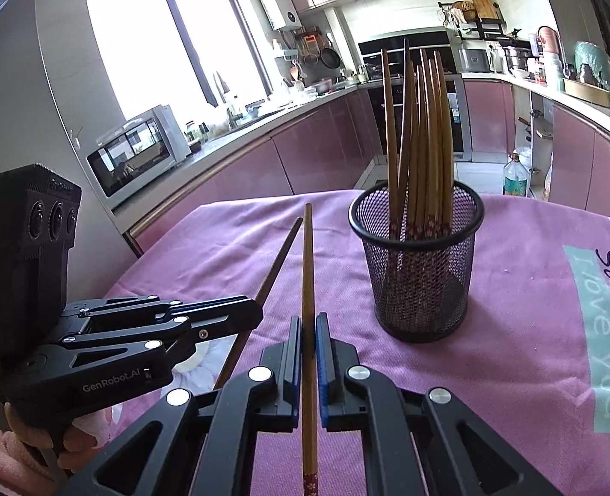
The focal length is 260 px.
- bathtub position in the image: bathtub not visible
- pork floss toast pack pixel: not in this picture
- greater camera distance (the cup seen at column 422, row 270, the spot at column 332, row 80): the spot at column 332, row 80
